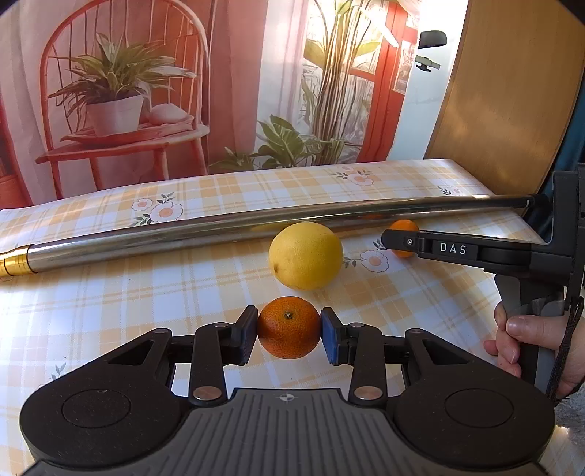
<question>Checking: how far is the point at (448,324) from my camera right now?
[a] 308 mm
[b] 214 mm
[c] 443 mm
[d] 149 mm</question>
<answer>b</answer>
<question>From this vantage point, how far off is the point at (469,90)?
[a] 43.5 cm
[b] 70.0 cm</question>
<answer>a</answer>
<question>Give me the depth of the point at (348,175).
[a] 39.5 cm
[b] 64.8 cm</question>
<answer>a</answer>
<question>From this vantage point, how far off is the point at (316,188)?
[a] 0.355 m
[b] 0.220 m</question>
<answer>a</answer>
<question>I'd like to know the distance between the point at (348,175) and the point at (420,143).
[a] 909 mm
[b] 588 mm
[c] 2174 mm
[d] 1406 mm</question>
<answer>b</answer>
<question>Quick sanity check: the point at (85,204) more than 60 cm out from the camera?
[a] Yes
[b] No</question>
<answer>b</answer>
